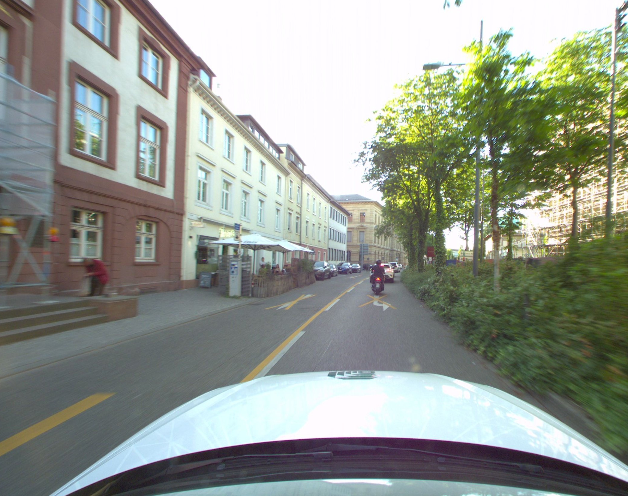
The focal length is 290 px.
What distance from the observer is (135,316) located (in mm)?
8386

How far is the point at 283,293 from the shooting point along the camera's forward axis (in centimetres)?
1564

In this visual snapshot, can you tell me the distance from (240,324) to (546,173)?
8.20m

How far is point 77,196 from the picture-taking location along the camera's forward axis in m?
9.97

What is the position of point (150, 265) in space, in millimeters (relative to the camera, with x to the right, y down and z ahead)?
(-6678, 741, 12937)

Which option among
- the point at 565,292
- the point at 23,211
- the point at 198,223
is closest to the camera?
the point at 565,292

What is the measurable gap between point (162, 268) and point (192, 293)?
1625mm

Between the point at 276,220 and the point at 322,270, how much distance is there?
6.76m

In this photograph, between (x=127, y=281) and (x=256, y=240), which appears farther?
(x=256, y=240)

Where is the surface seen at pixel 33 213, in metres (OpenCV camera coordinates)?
(-7.20, -0.85, 8.54)

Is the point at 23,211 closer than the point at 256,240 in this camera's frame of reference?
Yes

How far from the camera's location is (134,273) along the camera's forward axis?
479 inches

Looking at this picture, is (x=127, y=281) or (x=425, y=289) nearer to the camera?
(x=425, y=289)

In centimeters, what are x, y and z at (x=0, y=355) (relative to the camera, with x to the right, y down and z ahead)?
(-505, 174, 531)

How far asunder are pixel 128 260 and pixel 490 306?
40.4 feet

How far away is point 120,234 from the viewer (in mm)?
11502

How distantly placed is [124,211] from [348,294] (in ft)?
31.6

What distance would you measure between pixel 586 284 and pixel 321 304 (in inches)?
323

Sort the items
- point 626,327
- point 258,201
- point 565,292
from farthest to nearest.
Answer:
point 258,201 > point 565,292 > point 626,327

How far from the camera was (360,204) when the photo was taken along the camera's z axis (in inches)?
2803

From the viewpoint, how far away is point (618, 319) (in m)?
3.80

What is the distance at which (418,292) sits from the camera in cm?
1088

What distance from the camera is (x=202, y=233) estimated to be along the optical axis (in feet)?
54.0
